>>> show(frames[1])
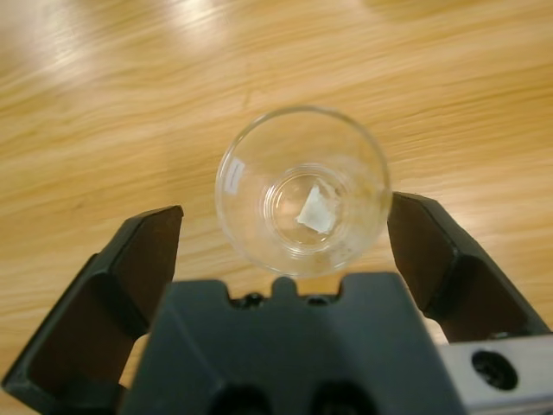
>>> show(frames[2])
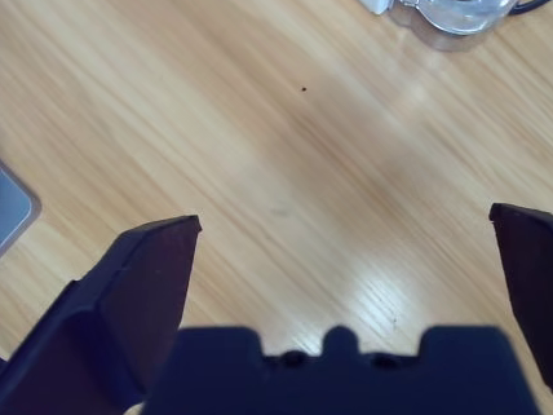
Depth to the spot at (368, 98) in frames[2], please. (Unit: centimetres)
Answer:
Roughly 28.1 centimetres.
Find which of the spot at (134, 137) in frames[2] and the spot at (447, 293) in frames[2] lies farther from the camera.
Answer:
The spot at (134, 137) in frames[2] is deeper.
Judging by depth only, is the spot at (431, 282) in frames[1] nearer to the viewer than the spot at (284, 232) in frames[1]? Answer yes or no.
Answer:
yes
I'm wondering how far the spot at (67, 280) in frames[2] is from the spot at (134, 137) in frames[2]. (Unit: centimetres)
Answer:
Roughly 11.6 centimetres in a straight line.
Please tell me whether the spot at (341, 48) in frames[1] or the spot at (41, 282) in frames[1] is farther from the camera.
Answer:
The spot at (41, 282) in frames[1], by depth.
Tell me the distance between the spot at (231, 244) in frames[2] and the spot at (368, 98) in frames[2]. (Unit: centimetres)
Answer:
approx 14.7 centimetres
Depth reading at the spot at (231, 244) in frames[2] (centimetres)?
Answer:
It's about 29.0 centimetres away.
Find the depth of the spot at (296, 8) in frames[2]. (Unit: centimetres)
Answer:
About 29.4 centimetres from the camera.
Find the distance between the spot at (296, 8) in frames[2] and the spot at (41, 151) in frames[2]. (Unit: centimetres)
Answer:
Just about 21.6 centimetres.
